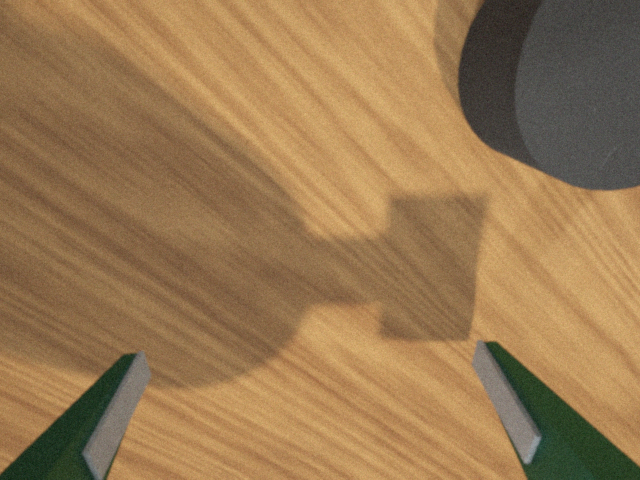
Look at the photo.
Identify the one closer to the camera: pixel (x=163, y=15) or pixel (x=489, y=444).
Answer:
pixel (x=163, y=15)
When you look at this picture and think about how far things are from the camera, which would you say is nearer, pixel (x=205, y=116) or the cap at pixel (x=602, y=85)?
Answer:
the cap at pixel (x=602, y=85)
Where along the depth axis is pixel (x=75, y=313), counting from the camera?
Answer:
approximately 12 centimetres
